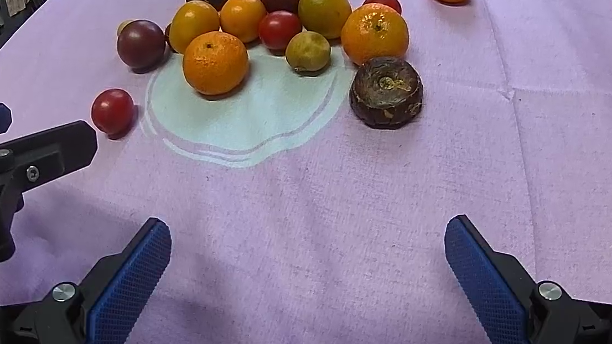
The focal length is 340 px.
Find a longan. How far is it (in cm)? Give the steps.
Position in the image: (308, 52)
Endpoints: (287, 46), (331, 61)
Size in pixels = √((331 − 287)² + (61 − 46)²) = 46 px
Physical size ≈ 3.0 cm
Distance = focal length × physical size / size in pixels = 340 × 3.0 / 46 = 22.2 cm
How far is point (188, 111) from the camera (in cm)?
21.5
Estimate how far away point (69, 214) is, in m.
0.17
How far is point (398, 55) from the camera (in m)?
0.20
